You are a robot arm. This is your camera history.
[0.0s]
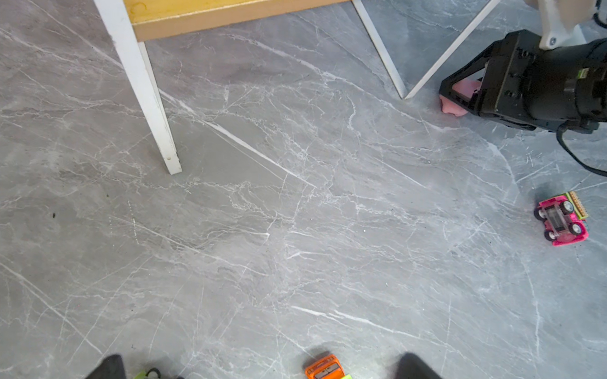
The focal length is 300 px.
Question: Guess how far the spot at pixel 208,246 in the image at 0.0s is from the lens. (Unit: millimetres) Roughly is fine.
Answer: About 273 millimetres from the camera.

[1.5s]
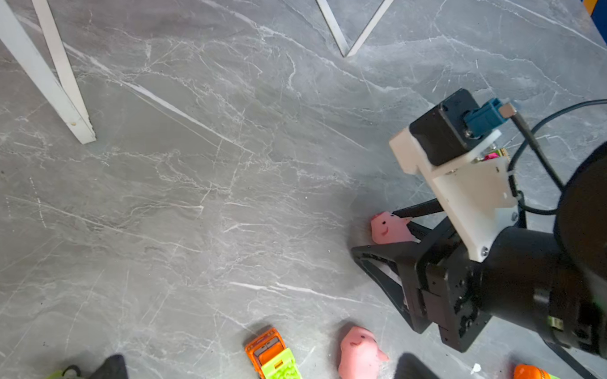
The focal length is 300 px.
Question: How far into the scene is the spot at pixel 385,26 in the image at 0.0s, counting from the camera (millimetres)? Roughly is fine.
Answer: Its depth is about 422 millimetres.

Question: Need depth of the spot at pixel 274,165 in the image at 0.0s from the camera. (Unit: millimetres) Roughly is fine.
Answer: About 316 millimetres.

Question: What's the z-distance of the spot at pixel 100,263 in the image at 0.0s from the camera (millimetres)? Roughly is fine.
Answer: That's 243 millimetres.

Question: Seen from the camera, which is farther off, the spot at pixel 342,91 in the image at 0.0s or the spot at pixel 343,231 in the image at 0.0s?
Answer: The spot at pixel 342,91 in the image at 0.0s is further away.

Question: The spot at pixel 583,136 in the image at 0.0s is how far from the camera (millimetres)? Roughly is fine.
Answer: The depth is 437 millimetres.

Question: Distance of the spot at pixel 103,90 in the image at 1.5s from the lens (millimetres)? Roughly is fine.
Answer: 252 millimetres, roughly.

